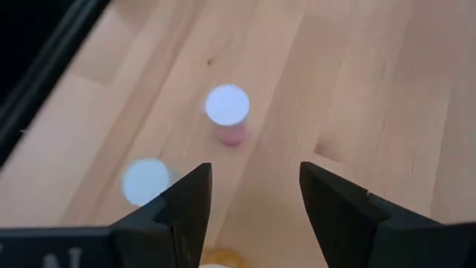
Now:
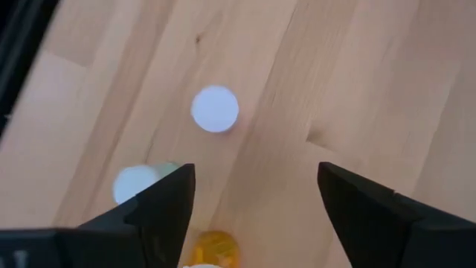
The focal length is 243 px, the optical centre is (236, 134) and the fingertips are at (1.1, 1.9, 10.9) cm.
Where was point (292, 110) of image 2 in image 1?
[298, 124]
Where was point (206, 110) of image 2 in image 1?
[219, 104]
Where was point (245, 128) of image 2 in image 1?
[252, 142]
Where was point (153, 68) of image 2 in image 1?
[168, 85]
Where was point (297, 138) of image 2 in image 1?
[304, 149]
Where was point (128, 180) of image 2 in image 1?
[139, 176]
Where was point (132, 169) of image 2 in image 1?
[142, 160]
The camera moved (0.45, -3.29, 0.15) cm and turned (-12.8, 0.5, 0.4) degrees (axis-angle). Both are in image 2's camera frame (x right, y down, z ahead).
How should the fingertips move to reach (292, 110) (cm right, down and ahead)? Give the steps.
In image 1: (298, 124)
Lens distortion: small
Without the rotation = (298, 124) rotated by (12.8, -0.5, -0.4) degrees = (298, 68)
Parallax in y = 68 − 110 = -42 px
Pixels from centre = 68 − 134 = -66 px
Depth = (focal length × move down − pixels from centre × move ahead) / parallax = (243 × (-3.29) − (-66) × 0.15) / (-42) = (-799.47 − (-9.9)) / (-42) = -789.57 / (-42) = 18.8 cm
Right of the camera = (x − centre x) × depth / focal length = (292 − 236) × 18.8 / 243 = 4.3 cm
Down from the camera = (y − centre y) × depth / focal length = (110 − 134) × 18.8 / 243 = -1.9 cm
From the fingertips = (right, down, depth) − fingertips = (4.3, -1.9, 18.8) − (1.1, 1.9, 10.9) = (3.2, -3.8, 7.9) cm
Would closing now pinch that exact spot? no
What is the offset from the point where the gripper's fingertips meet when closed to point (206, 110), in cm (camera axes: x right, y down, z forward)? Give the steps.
In image 1: (219, 104)
Lens distortion: small
Without the rotation = (219, 104) rotated by (12.8, -0.5, -0.4) degrees = (215, 46)
Parallax in y = 46 − 110 = -64 px
Pixels from centre = 46 − 134 = -88 px
Depth = (focal length × move down − pixels from centre × move ahead) / parallax = (243 × (-3.29) − (-88) × 0.15) / (-64) = (-799.47 − (-13.2)) / (-64) = -786.27 / (-64) = 12.3 cm
Right of the camera = (x − centre x) × depth / focal length = (206 − 236) × 12.3 / 243 = -1.5 cm
Down from the camera = (y − centre y) × depth / focal length = (110 − 134) × 12.3 / 243 = -1.2 cm
From the fingertips = (right, down, depth) − fingertips = (-1.5, -1.2, 12.3) − (1.1, 1.9, 10.9) = (-2.6, -3.1, 1.4) cm
Would closing now pinch that exact spot? no
